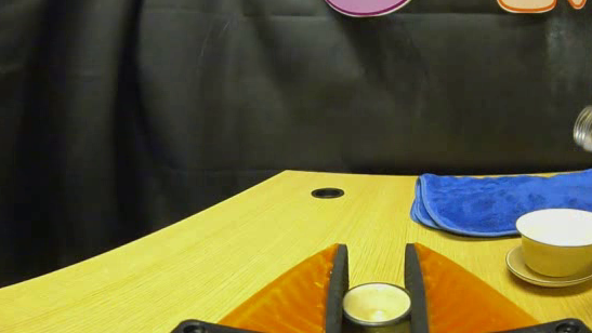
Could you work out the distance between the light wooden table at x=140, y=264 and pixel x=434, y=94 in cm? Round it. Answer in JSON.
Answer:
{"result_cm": 56}
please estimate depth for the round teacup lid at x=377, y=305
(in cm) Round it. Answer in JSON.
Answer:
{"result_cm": 11}
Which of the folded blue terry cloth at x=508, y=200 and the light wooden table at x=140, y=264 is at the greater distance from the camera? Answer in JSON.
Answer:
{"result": "folded blue terry cloth"}
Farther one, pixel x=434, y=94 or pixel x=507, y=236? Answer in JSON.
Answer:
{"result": "pixel x=434, y=94"}
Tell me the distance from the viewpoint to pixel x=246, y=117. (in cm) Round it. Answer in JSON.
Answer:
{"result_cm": 72}
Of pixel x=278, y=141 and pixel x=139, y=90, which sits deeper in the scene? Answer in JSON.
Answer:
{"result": "pixel x=278, y=141"}
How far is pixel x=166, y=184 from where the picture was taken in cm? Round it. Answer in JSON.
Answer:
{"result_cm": 71}
